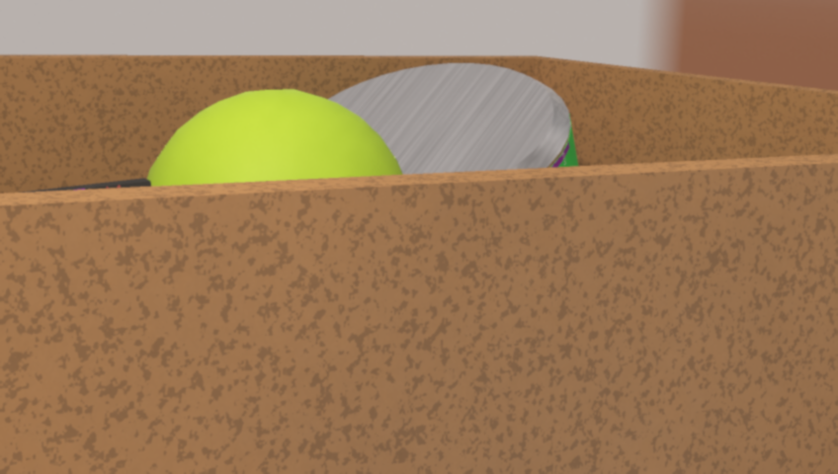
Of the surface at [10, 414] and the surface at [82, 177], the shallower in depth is the surface at [10, 414].
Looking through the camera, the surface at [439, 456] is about 29 cm away.
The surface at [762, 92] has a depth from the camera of 54 cm.
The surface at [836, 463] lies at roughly 35 cm from the camera.
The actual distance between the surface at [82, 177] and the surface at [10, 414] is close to 29 cm.
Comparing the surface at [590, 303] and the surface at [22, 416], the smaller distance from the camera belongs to the surface at [22, 416].
